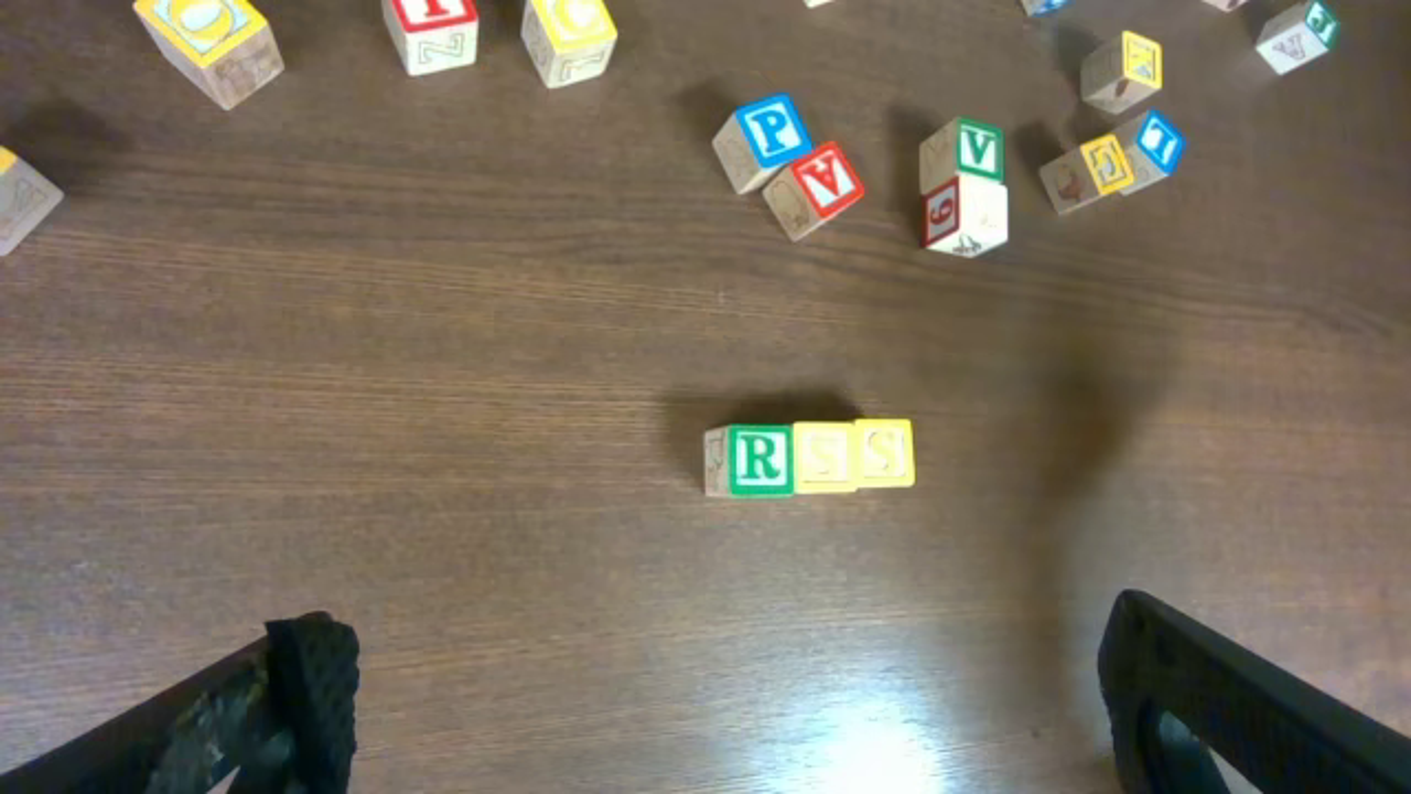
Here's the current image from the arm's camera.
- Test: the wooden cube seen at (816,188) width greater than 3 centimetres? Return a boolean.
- True
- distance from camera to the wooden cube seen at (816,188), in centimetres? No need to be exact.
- 33 centimetres
